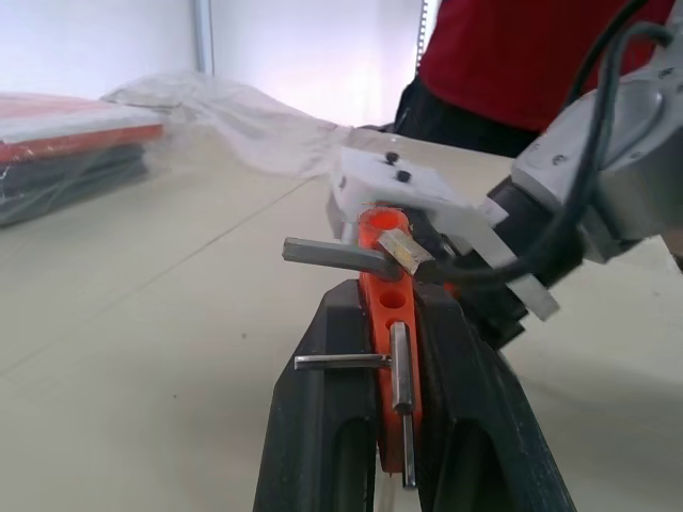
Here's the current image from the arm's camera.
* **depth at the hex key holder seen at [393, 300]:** 78mm
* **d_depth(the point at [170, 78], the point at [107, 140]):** 199mm
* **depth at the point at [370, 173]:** 149mm
